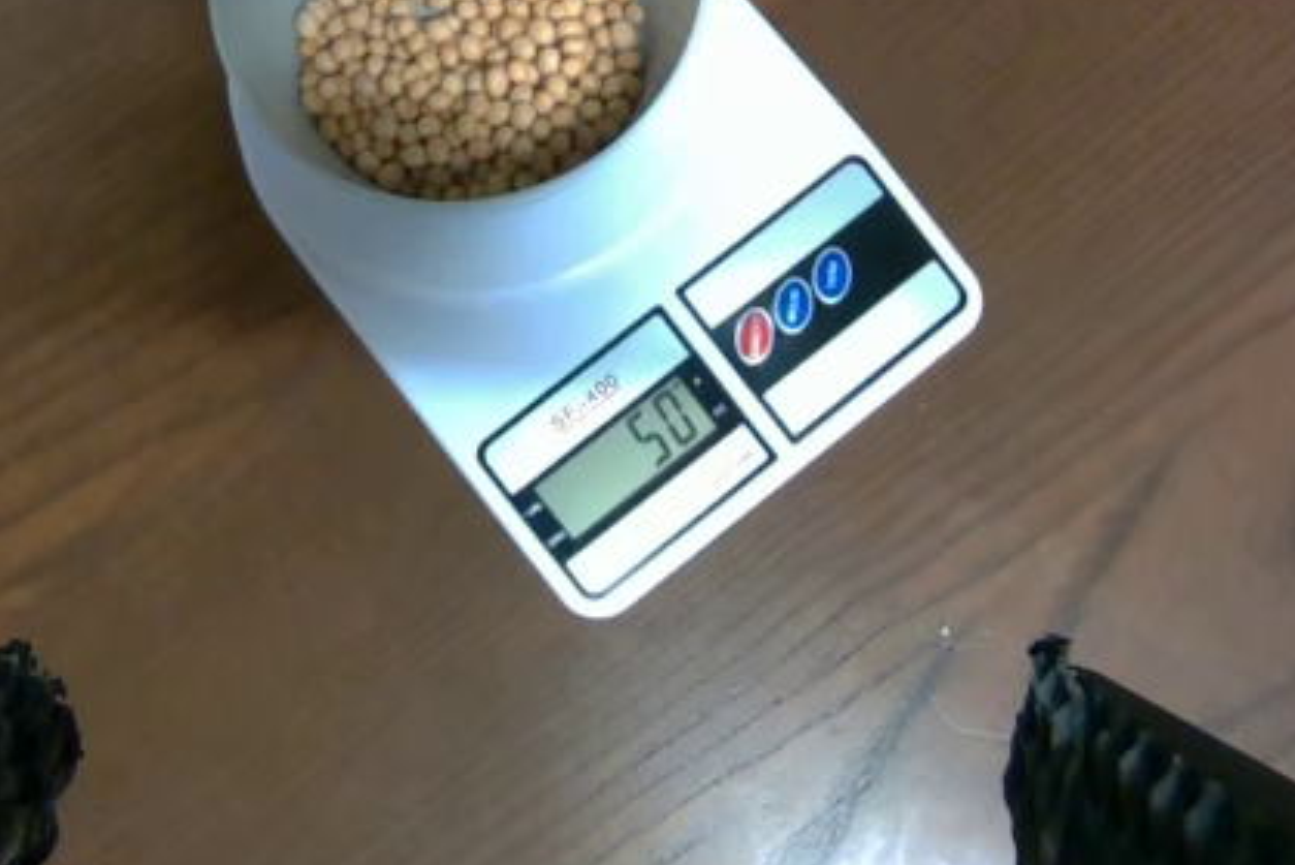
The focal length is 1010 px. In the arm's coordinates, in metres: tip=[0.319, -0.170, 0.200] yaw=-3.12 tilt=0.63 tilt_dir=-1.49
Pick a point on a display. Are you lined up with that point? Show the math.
Display: pixel (667, 426)
Going straight down, the gripper lands at: (569, 606)
Error right in the picture ≈ 0.027 m
Error up in the picture ≈ 0.050 m
Picture right, in the arm's axes = (cos(yaw), sin(yaw)) = (cos(-3.12), sin(-3.12)) = (-1.000, -0.022)
Picture up, in the arm's axes = (-sin(yaw), cos(yaw)) = (0.022, -1.000)
Move = error right × picture right + error up × picture up = 0.027 × (-1.000, -0.022) + 0.050 × (0.022, -1.000) = (-0.026, -0.051) m
Target = tip + move = (0.319, -0.170) + (-0.026, -0.051) = (0.293, -0.221) m
Distance to move = √((-0.026)² + (-0.051)²) = 0.057 m
Lined up (within 0.02 m)? 0.057 ≥ 0.02, so no
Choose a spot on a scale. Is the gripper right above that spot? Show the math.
Scale: pixel (639, 323)
Going straight down, the gripper lands at: (569, 606)
Error right in the picture ≈ 0.019 m
Error up in the picture ≈ 0.079 m
Picture right, in the arm's axes = (cos(yaw), sin(yaw)) = (cos(-3.12), sin(-3.12)) = (-1.000, -0.022)
Picture up, in the arm's axes = (-sin(yaw), cos(yaw)) = (0.022, -1.000)
Move = error right × picture right + error up × picture up = 0.019 × (-1.000, -0.022) + 0.079 × (0.022, -1.000) = (-0.017, -0.079) m
Target = tip + move = (0.319, -0.170) + (-0.017, -0.079) = (0.302, -0.249) m
Distance to move = √((-0.017)² + (-0.079)²) = 0.081 m
Lined up (within 0.02 m)? 0.081 ≥ 0.02, so no
